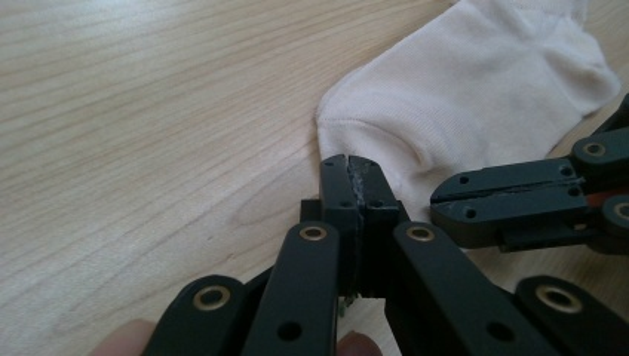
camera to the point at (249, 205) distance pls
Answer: About 10.2 cm.
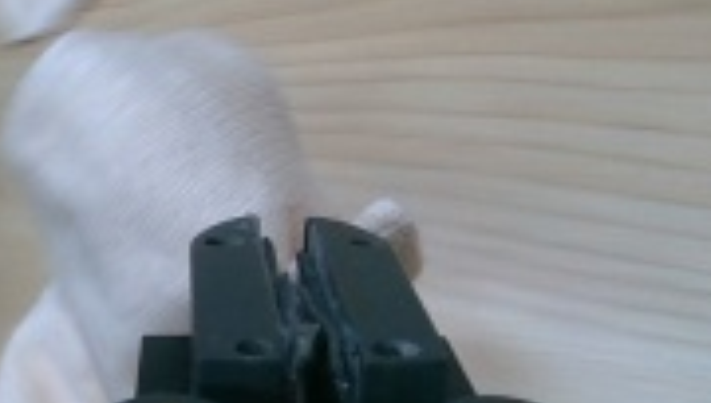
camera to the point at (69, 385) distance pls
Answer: About 18.8 cm.
